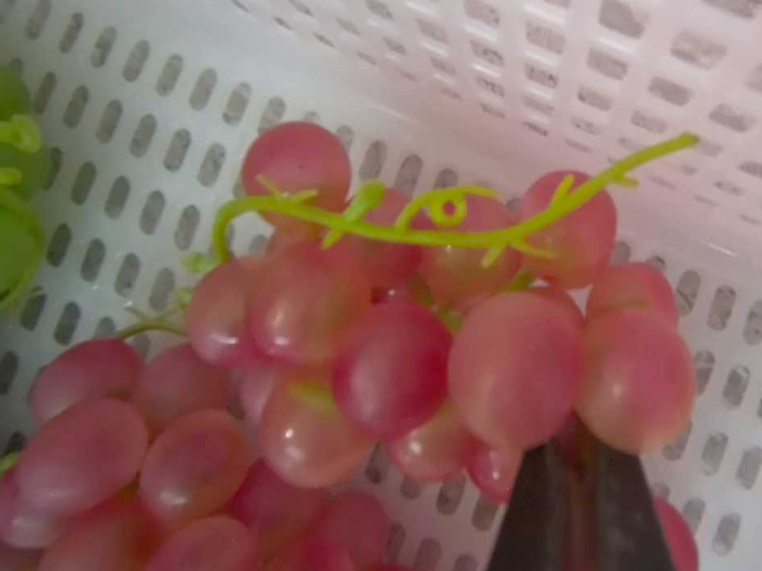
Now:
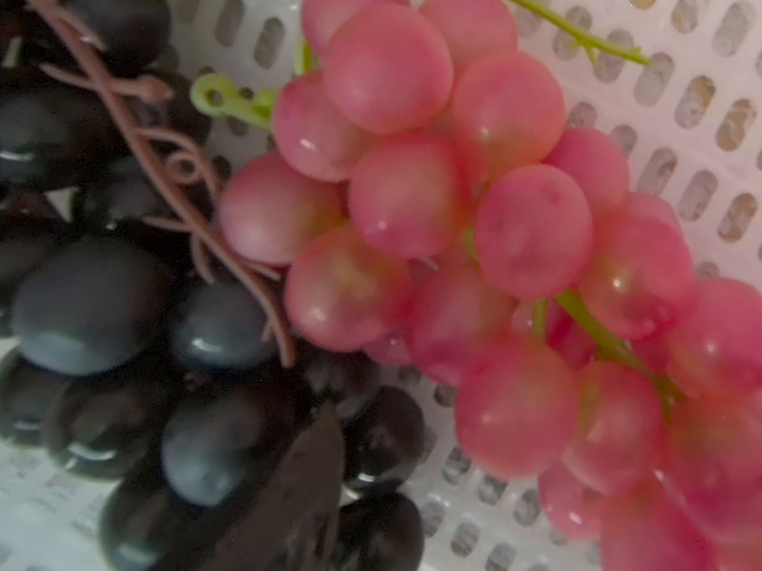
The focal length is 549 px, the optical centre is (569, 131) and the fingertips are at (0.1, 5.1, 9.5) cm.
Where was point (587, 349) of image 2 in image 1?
out of view
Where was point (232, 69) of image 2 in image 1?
[5, 415]
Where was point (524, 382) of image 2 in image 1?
out of view
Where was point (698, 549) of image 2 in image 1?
out of view
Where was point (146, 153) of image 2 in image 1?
out of view
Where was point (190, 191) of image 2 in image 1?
out of view
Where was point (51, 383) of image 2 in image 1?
out of view
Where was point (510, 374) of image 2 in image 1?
out of view
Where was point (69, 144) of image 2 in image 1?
out of view
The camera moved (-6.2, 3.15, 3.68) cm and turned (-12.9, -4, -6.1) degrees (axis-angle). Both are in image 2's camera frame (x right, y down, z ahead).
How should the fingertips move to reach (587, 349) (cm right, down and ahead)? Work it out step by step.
Match in image 1: out of view, so can't triangulate
Estimated depth ≈ 9.2 cm
Right of the camera ≈ 0.3 cm
Down from the camera ≈ 3.4 cm
From the fingertips = (right, down, depth) - fingertips = (0.3, 3.4, 9.2) - (0.1, 5.1, 9.5) = (0.2, -1.7, -0.3) cm
Between the fingers? maybe
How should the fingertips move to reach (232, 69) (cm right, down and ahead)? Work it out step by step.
Match in image 1: (5, 415)
Lens distortion: small, but non-square pixels can throw off triangulation
Estimated depth ≈ 12.1 cm
Right of the camera = (x - centre x) × depth / focal length = (232 - 569) × 12.1 / 549 = -7.4 cm
Down from the camera = (y - centre y) × depth / focal length = (69 - 131) × 12.1 / 549 = -1.4 cm
From the fingertips = (right, down, depth) - fingertips = (-7.4, -1.4, 12.1) - (0.1, 5.1, 9.5) = (-7.5, -6.5, 2.6) cm
Between the fingers? no
